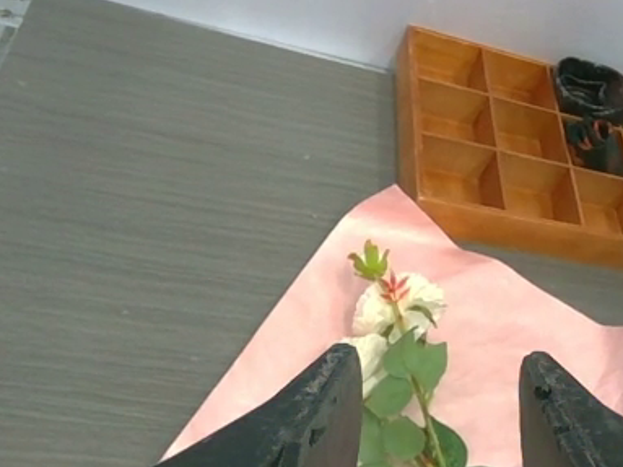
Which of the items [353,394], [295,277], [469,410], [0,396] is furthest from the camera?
[295,277]

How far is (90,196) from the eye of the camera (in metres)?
0.611

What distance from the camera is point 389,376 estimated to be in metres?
0.497

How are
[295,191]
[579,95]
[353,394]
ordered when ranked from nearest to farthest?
[353,394] → [295,191] → [579,95]

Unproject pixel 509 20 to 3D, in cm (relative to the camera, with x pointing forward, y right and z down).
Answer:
(77.1, 22.1, -23.8)

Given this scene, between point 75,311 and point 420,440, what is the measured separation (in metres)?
0.265

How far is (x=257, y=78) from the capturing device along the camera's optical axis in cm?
74.5

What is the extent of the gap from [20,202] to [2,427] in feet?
0.608

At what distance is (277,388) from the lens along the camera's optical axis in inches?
20.99

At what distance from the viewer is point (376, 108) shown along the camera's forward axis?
0.759 m

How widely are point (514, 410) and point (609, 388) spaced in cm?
10.2

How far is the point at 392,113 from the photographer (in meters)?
0.759

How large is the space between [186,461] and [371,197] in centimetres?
55.6

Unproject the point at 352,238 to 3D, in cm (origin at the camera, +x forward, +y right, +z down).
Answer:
(62.6, 3.8, 0.5)

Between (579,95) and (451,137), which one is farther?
(579,95)

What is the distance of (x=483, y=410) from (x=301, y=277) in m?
0.186

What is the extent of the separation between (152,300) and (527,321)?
0.320 meters

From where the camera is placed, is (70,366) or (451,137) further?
(451,137)

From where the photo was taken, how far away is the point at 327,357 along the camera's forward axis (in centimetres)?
13.7

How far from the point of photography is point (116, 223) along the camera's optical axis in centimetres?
59.8

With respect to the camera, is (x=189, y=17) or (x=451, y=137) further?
(x=189, y=17)

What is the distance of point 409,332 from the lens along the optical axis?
1.670 ft

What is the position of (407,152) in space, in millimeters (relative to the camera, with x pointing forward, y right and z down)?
(690, 95, -79)
